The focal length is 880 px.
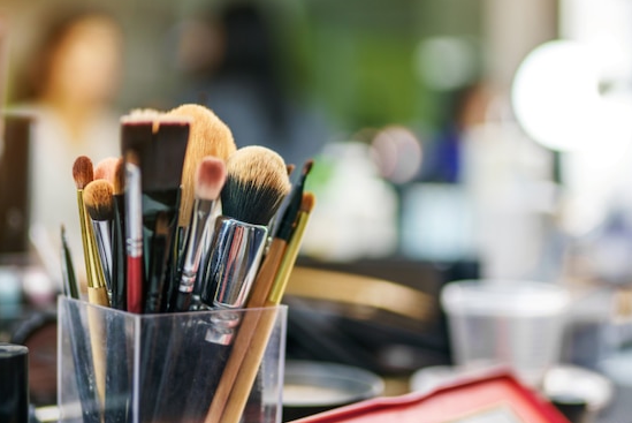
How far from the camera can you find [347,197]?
189cm

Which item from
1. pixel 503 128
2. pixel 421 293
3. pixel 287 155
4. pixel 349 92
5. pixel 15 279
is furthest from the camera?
pixel 349 92

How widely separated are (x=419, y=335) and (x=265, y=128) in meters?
1.51

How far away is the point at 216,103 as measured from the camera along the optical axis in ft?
7.44

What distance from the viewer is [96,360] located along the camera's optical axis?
0.40 meters

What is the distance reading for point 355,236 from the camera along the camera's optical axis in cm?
183

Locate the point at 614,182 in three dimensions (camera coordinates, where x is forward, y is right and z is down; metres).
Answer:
(1.54, 0.52, -0.05)

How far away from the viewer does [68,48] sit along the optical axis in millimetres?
2477

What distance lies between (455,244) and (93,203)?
65.2 inches

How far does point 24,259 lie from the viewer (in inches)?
30.8

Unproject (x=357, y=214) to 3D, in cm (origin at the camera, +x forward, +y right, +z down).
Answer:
(185, 9, 1)

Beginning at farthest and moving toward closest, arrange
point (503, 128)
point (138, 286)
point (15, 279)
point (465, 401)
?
point (503, 128)
point (15, 279)
point (465, 401)
point (138, 286)

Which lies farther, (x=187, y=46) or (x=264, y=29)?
(x=187, y=46)

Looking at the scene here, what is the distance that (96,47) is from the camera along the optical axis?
2.51 metres

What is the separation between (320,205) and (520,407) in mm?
1323

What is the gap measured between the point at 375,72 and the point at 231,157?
543 centimetres

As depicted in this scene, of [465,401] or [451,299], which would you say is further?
[451,299]

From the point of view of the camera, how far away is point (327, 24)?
5.69 metres

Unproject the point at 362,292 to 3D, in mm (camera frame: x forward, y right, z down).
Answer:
(926, 48, 85)

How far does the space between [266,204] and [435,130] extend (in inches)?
157

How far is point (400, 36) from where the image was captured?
5603 millimetres

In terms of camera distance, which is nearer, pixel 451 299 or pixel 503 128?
pixel 451 299

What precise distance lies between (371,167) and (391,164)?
27.0 inches
